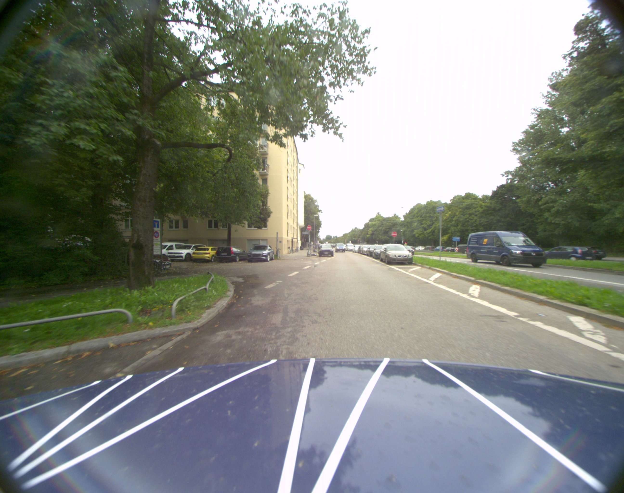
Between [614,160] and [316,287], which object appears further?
[614,160]

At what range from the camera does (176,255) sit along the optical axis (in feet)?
63.8

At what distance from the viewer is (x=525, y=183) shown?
3674 centimetres

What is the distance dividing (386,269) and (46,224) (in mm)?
15092

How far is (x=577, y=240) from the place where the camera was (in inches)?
1361

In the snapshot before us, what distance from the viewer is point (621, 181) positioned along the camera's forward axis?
516 inches

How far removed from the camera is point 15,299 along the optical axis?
21.5 feet

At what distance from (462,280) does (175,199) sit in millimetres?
16752

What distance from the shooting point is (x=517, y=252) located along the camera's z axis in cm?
1472

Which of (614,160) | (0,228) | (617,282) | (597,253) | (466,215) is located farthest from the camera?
(466,215)

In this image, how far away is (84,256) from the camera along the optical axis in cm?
858

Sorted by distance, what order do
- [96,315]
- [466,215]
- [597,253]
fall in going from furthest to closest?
[466,215] > [597,253] > [96,315]

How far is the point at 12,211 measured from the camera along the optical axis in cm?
735

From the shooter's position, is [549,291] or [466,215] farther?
[466,215]

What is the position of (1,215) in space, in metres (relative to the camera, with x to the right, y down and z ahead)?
(-10.20, -1.10, 7.16)

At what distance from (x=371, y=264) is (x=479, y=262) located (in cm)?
951

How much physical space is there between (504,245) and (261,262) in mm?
19221

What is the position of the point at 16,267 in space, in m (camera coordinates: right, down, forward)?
(-10.34, 0.64, 7.64)

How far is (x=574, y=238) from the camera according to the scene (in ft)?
115

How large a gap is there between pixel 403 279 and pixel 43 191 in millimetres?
13737

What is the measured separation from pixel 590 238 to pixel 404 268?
41.3 meters

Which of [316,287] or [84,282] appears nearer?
[316,287]

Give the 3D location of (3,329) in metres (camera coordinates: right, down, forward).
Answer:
(-5.05, 1.31, 3.57)
